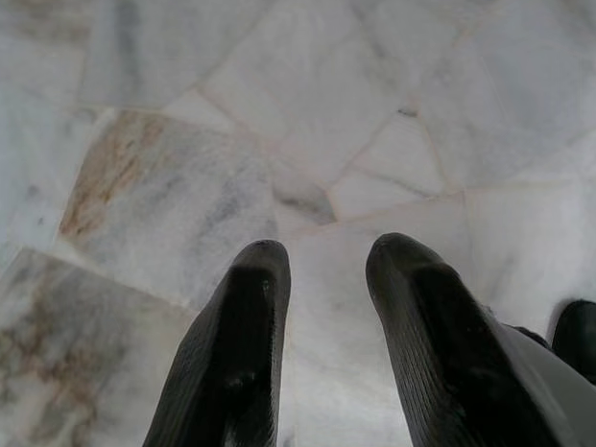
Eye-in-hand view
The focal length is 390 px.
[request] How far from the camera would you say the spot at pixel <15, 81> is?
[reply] Depth: 84.9 centimetres.
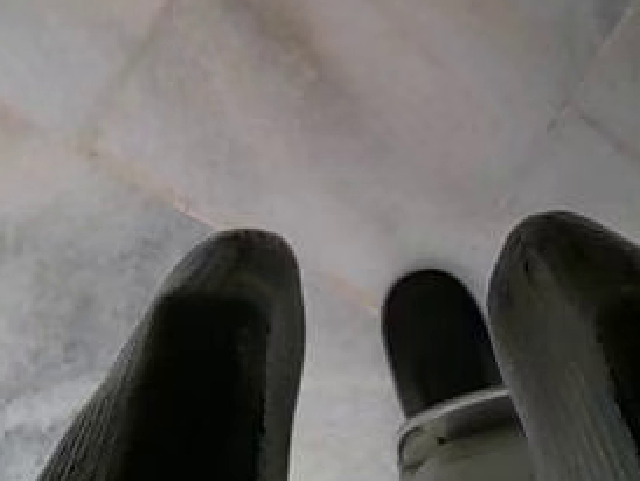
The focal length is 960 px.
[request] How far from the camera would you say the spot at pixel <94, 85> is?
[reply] Depth: 69.5 centimetres.
